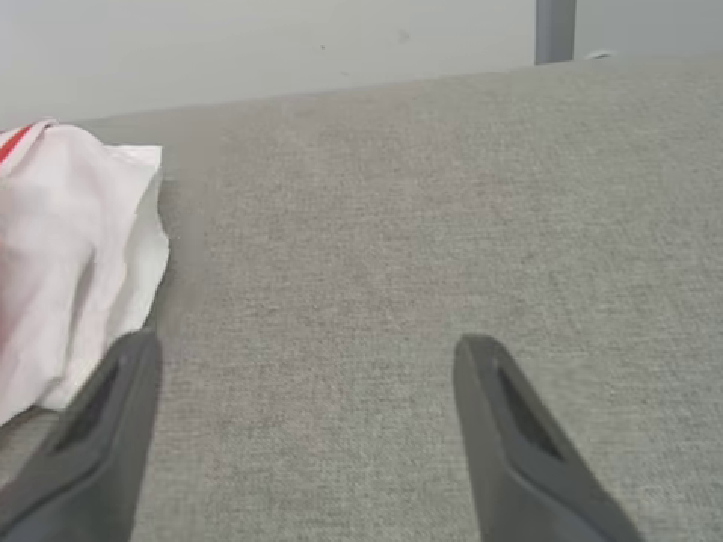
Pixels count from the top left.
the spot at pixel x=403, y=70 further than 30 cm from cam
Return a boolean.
true
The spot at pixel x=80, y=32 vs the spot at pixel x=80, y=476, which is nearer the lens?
spot at pixel x=80, y=476
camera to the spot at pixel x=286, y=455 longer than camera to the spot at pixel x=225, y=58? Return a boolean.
false
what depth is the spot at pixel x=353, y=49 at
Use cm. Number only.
59.8
